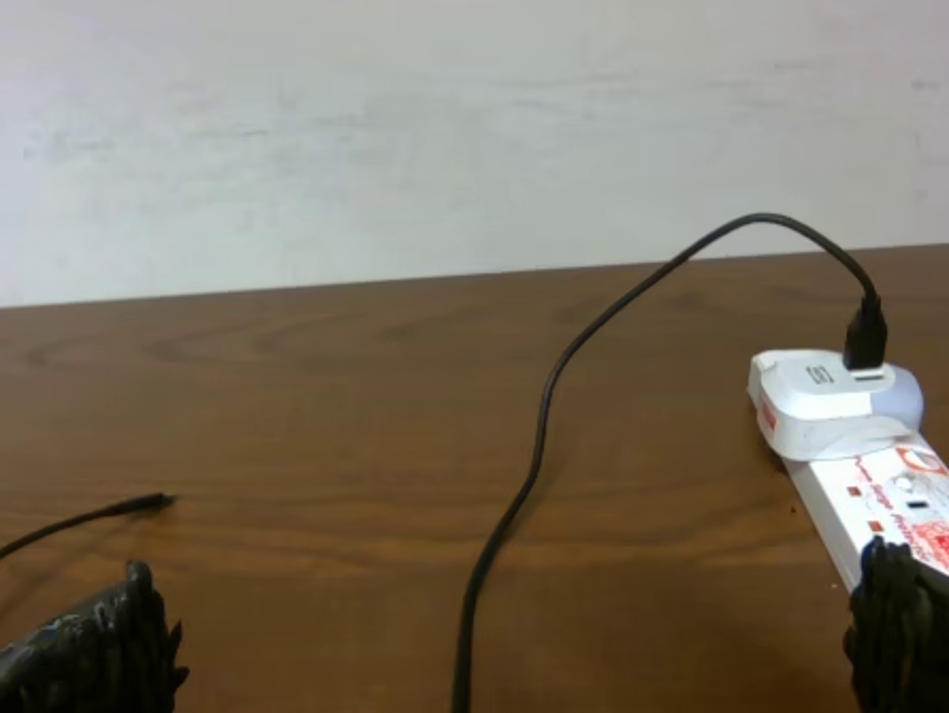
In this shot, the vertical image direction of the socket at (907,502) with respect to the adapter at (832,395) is down.
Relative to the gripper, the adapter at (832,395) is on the right.
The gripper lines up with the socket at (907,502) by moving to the right.
